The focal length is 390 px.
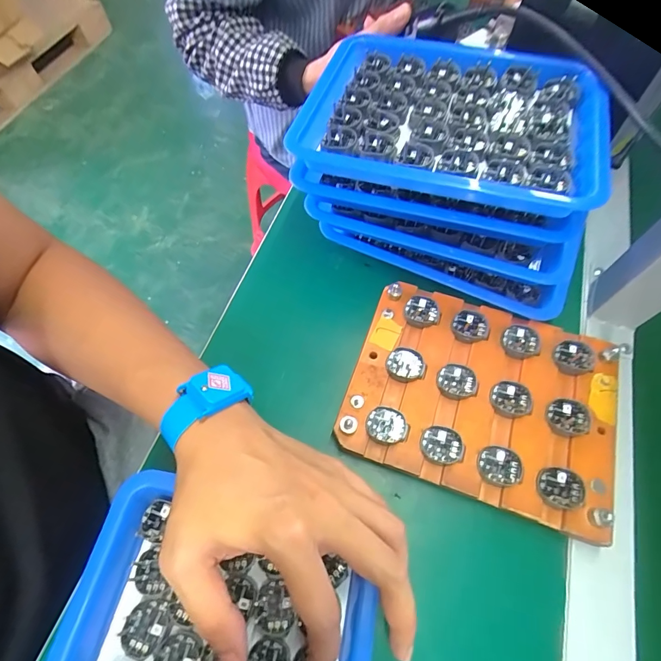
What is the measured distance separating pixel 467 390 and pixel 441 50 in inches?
10.76

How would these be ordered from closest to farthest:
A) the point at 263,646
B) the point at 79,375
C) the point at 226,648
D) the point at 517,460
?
the point at 226,648, the point at 263,646, the point at 517,460, the point at 79,375

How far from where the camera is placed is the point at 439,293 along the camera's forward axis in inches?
12.99

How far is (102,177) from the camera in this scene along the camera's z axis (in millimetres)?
1702

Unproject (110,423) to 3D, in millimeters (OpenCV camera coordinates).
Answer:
(-211, 89, 376)

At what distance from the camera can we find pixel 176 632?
0.752 ft

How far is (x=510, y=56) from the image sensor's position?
316 mm

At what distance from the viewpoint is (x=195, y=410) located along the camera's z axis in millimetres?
242

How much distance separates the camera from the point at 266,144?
73.6 cm

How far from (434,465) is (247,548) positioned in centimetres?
13.3

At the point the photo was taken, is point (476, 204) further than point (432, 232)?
No

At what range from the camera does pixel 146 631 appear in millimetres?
230

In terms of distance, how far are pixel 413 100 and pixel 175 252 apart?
124.5 centimetres

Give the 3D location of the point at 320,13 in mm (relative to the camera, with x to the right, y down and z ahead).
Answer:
(-14, -447, 553)

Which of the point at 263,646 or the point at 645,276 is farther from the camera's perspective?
the point at 645,276

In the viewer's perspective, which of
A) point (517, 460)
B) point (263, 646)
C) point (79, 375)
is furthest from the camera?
point (79, 375)

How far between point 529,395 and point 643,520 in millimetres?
215

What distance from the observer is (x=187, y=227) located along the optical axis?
4.673 feet

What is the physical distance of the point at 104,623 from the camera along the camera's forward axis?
0.239 meters

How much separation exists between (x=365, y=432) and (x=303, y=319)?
0.540 feet

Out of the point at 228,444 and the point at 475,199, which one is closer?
the point at 228,444

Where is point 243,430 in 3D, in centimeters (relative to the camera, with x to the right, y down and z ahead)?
(-5.4, 6.3, 24.5)

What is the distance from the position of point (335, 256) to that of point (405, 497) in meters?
0.214
